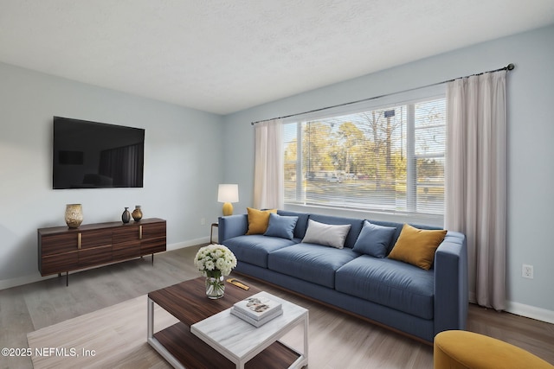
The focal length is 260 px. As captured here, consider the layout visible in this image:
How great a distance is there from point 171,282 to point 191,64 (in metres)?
2.65

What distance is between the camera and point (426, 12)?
2.13 metres

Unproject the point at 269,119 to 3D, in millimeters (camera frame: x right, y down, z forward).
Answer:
(-129, -1136, 4559)

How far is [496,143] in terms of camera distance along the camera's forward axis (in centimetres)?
250

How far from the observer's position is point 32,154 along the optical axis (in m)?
3.23

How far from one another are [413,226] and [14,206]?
4.59 meters

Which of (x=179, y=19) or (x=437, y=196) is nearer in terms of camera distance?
(x=179, y=19)

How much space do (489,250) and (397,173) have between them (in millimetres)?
1177

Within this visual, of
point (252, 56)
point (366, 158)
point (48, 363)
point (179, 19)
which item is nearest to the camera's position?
point (48, 363)

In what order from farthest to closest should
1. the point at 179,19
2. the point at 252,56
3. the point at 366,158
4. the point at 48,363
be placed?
the point at 366,158, the point at 252,56, the point at 179,19, the point at 48,363

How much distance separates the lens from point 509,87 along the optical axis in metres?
2.48

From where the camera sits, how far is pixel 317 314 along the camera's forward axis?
8.05 feet

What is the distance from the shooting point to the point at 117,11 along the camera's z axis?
211 cm

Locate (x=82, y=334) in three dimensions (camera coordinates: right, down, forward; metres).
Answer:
(-1.58, 1.22, 2.12)

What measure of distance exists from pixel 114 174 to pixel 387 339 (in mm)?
4014

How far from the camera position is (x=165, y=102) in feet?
14.9

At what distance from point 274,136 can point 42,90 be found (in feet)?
10.4

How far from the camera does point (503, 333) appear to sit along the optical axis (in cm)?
213

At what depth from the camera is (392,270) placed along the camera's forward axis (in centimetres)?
229

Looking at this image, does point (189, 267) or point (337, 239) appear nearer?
point (337, 239)

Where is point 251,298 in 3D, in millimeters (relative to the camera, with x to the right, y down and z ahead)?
(-179, 803, 1831)

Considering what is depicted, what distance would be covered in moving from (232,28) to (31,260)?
3647mm
